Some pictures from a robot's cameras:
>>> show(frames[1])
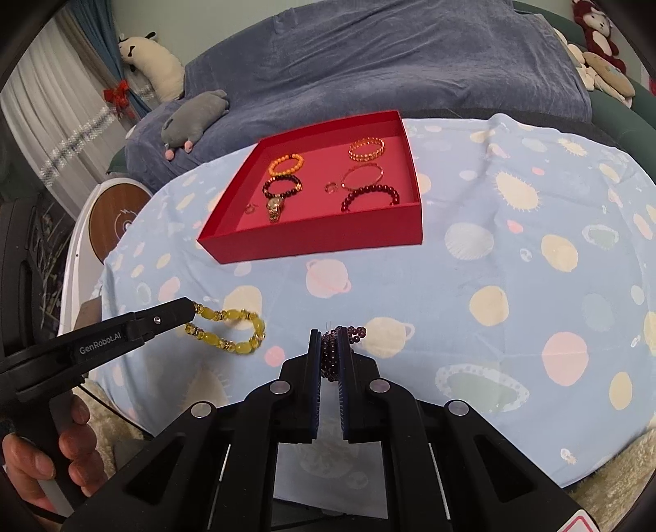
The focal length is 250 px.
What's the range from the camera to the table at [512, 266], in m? 0.180 meters
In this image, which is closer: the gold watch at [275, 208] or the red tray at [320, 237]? the red tray
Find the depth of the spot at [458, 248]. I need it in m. 0.209 meters
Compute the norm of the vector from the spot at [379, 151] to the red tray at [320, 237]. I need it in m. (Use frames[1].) 0.187 meters
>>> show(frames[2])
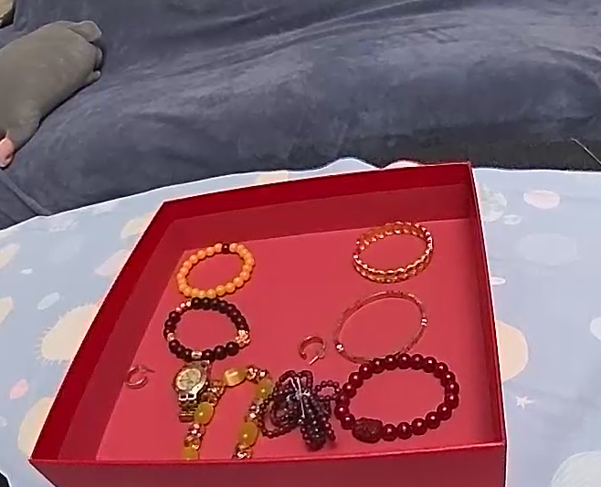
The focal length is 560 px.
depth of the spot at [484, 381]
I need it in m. 0.282 meters
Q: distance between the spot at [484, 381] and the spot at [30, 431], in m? 0.302 meters
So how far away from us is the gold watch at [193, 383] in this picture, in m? 0.324 meters
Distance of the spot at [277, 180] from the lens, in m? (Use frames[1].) 0.373 meters
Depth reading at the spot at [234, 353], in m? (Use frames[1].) 0.218 meters
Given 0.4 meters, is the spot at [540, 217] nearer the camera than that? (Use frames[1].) yes
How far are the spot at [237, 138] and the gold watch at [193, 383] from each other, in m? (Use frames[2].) 0.692 meters
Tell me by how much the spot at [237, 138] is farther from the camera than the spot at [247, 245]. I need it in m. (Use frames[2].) 0.514 meters
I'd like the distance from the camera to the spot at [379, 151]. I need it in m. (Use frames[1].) 0.328 meters
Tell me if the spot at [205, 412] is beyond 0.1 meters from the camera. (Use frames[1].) no
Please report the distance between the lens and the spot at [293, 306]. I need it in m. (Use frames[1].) 0.231 meters
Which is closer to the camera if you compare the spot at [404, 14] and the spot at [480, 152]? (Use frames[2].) the spot at [480, 152]
